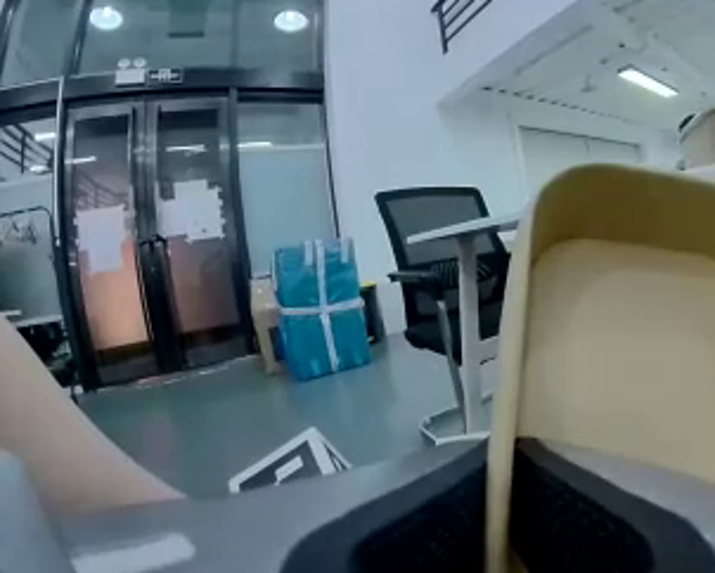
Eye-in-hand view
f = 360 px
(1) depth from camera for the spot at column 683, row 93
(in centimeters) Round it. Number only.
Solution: 293
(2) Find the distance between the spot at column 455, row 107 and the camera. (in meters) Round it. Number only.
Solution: 3.66
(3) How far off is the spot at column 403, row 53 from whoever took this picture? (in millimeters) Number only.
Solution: 3473
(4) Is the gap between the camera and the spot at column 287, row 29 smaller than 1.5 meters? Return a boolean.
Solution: False
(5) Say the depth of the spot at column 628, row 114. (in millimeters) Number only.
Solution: 3990
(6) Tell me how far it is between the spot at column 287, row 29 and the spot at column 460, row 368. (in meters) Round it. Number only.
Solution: 4.06
